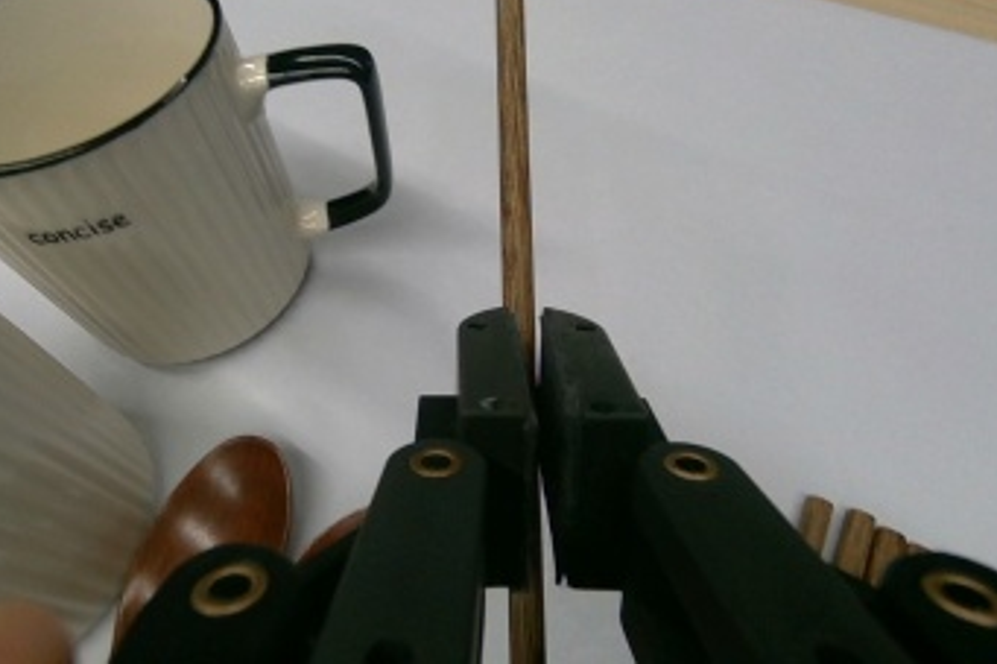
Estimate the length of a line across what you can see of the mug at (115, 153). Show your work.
Physical span: about 8.6 cm
Edge pixels: (16, 271), (223, 25)
Apparent span = sqrt((223 - 16)^2 + (271 - 25)^2) = 322 px
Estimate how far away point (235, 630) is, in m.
0.05
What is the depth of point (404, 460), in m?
0.07
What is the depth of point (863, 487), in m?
0.18
